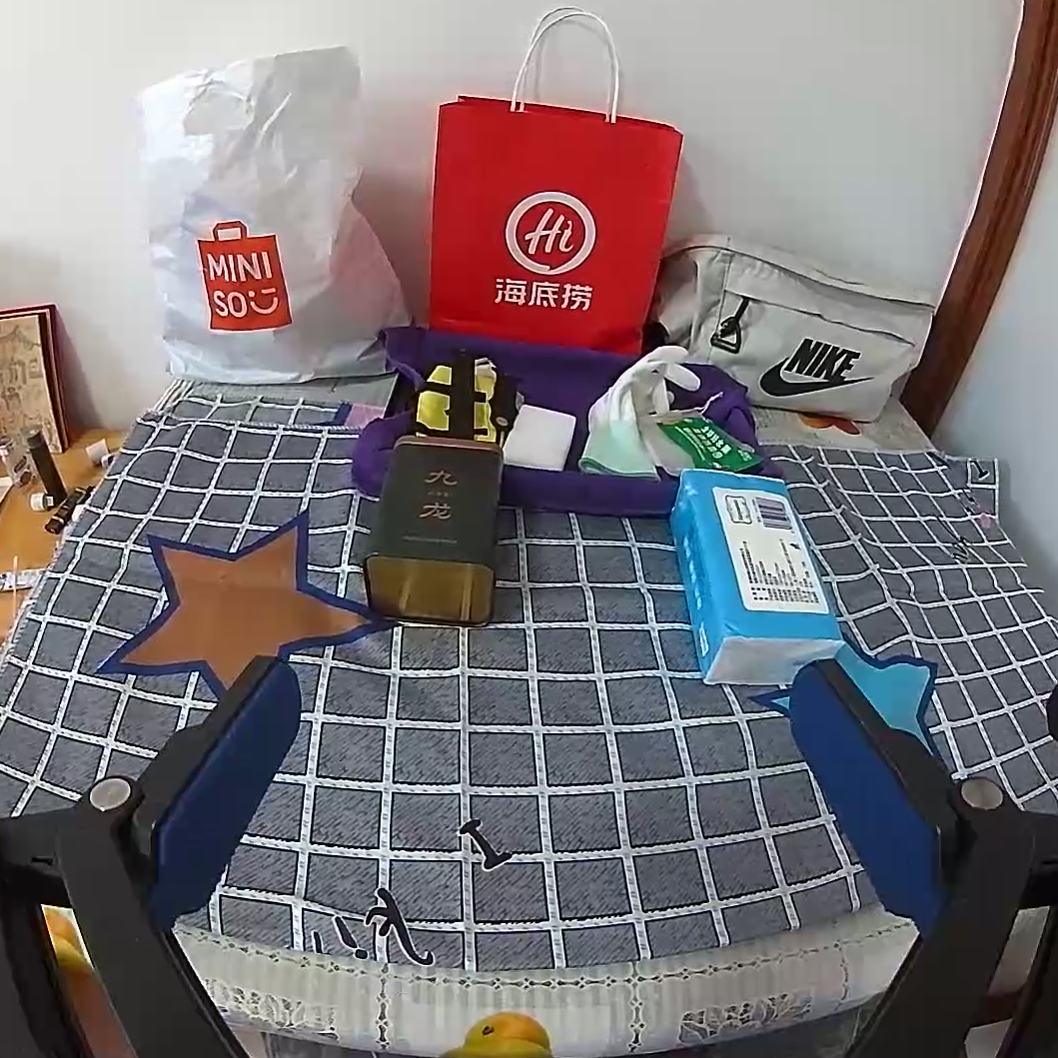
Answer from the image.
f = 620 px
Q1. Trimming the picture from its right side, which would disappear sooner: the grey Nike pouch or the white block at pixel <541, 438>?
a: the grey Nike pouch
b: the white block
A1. a

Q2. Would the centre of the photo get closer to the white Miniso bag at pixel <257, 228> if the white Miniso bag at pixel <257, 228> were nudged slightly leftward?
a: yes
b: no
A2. b

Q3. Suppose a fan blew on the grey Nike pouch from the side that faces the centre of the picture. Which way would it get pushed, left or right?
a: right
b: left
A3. a

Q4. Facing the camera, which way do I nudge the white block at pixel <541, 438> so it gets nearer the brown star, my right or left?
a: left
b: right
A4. b

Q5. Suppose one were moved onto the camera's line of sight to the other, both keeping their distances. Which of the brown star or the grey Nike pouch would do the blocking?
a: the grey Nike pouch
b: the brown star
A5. b

